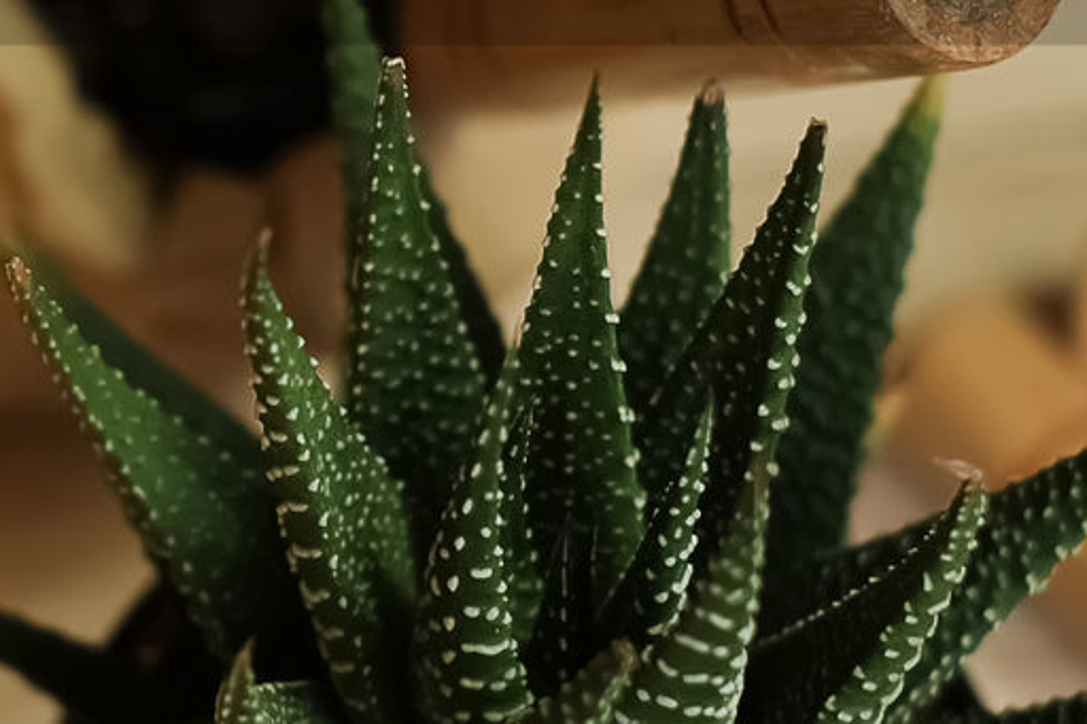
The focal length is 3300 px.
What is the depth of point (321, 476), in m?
0.312
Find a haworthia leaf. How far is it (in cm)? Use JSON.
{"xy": [574, 423], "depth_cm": 32.1}
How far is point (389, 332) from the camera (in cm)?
33.0
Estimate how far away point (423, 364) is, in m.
0.334
